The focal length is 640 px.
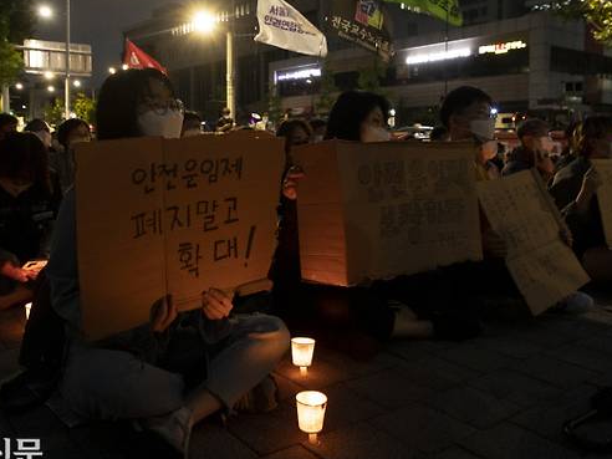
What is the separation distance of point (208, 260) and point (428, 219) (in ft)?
5.72

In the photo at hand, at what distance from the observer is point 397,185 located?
3.83m

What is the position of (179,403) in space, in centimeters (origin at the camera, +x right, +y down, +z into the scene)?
(-51, 71, 261)

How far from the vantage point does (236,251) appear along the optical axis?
9.37ft

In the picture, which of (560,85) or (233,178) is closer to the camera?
(233,178)

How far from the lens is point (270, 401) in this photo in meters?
3.11

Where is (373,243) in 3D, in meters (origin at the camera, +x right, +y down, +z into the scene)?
(0.39, 0.08, 3.67)

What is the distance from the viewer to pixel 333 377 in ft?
11.9

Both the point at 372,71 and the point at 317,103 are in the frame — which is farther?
the point at 317,103

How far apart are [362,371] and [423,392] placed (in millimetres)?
429

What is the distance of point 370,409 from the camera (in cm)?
319

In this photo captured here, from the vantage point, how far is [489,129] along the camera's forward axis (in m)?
4.99

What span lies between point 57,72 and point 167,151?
33.6 m

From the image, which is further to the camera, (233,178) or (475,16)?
(475,16)

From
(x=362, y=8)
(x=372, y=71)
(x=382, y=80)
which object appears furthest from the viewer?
(x=382, y=80)

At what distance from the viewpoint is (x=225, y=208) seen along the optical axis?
2.79 meters

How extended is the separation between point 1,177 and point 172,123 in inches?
88.7

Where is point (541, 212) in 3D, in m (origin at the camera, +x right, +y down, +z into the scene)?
(1.79, -0.13, 4.88)

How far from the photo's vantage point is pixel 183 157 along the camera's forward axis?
262 cm

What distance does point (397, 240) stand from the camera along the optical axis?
380 cm

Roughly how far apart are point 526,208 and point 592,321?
3.25 feet

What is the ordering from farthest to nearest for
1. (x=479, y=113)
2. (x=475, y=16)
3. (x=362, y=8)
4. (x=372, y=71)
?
(x=475, y=16), (x=372, y=71), (x=362, y=8), (x=479, y=113)

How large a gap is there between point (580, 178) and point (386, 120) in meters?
2.24
